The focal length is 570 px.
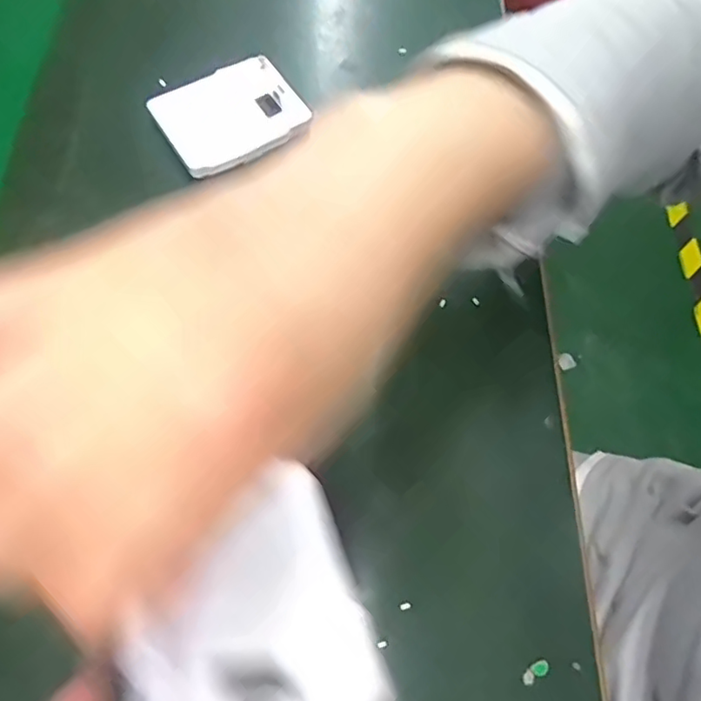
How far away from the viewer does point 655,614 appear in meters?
0.36

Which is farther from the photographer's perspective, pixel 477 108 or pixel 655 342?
pixel 655 342

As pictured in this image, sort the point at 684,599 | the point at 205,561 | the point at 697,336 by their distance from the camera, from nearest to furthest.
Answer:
the point at 205,561
the point at 684,599
the point at 697,336

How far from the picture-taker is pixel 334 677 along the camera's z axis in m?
0.17

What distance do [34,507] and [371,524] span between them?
19.0 centimetres

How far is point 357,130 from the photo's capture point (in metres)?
0.17

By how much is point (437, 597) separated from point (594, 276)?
1.07 meters

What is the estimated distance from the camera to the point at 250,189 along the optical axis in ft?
0.56

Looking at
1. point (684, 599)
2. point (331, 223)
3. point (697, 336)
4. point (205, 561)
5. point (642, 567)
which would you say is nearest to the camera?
point (205, 561)

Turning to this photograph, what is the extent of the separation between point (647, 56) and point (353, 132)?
0.409ft

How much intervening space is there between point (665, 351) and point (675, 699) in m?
0.99

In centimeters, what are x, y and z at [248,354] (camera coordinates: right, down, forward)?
(-3.0, 0.1, 16.6)

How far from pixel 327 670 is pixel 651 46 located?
0.798 ft

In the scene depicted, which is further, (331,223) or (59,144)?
(59,144)

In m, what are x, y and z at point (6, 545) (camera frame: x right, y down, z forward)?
(-0.066, 0.038, 0.109)

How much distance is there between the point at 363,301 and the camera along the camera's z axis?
180mm

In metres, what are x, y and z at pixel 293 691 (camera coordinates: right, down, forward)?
(-0.016, 0.094, 0.157)

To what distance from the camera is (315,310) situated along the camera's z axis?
17.5cm

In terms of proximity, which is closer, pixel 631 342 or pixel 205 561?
pixel 205 561

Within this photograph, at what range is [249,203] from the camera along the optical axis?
0.17 meters

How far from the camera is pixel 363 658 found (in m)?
0.17

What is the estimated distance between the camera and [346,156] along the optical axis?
0.17 meters

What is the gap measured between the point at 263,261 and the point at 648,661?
0.35 m
